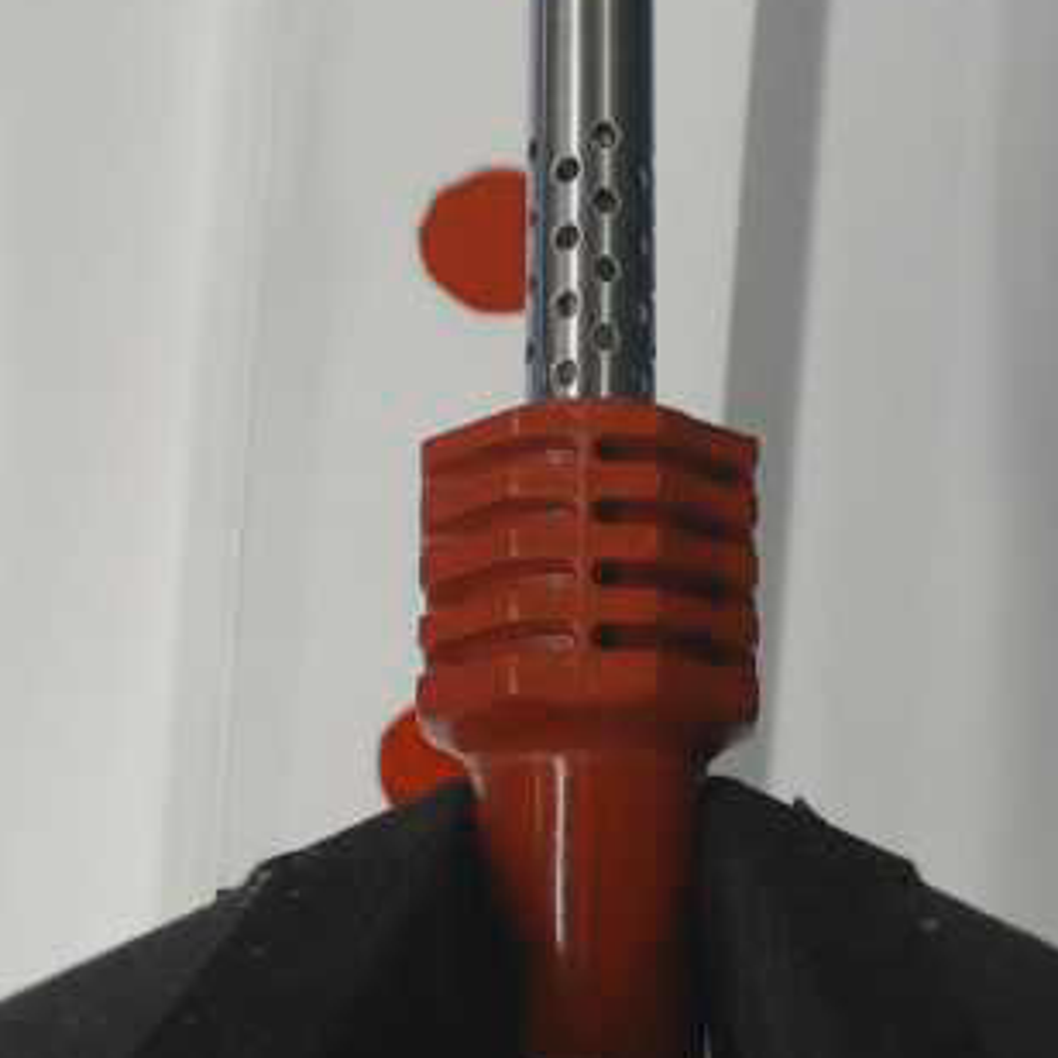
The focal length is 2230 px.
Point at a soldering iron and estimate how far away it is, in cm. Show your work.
Pixel: (585, 760)
Edges: (416, 686), (752, 708)
Size in the image = sqrt((752 - 416)^2 + (708 - 686)^2) = 337 px
True size ≈ 2.3 cm
Distance from the camera = focal length * true size / size in the image = 2230 * 2.3 / 337 = 15.2 cm
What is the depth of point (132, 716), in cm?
27.1
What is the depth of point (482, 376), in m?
0.267
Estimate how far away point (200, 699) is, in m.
0.273
